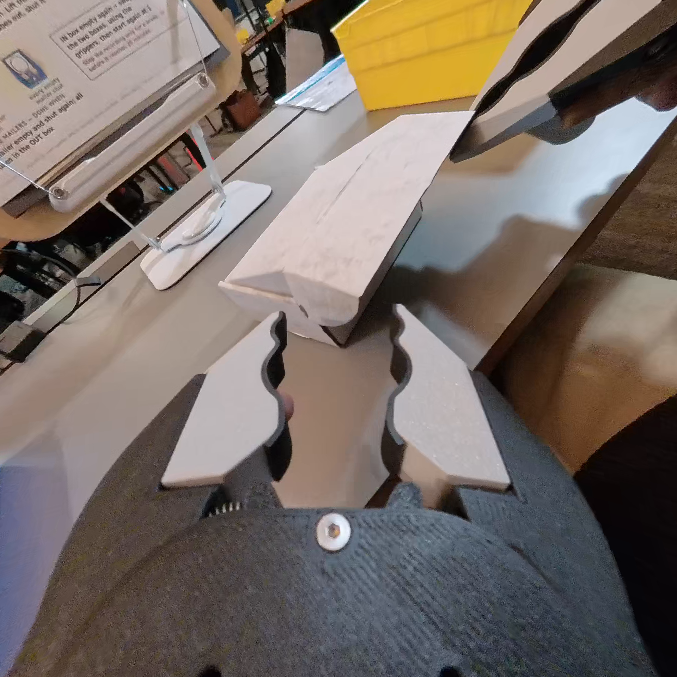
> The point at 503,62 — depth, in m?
Roughly 0.17 m
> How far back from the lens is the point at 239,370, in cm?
Roughly 9 cm
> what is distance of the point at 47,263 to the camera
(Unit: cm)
Roughly 173 cm
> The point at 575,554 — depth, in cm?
Roughly 5 cm
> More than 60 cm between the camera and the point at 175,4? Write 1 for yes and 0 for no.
0
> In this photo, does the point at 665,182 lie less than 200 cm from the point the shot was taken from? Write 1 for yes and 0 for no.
1
